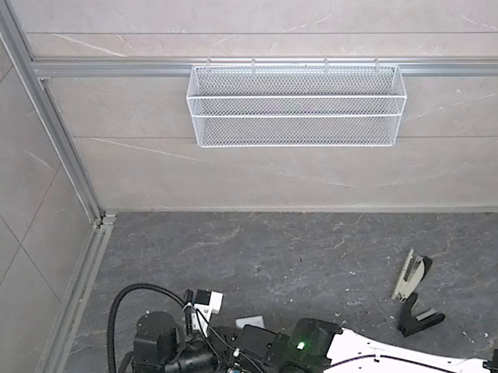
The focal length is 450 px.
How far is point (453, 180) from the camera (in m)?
1.199
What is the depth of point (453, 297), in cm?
105.4
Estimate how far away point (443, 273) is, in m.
1.105
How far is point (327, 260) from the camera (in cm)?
112.4
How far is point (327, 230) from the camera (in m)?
1.189
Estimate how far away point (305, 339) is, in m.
0.556
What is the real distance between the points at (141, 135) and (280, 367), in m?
0.751
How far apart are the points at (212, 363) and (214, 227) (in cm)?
53.7
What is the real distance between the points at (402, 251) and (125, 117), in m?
0.750
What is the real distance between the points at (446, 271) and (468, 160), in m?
0.299
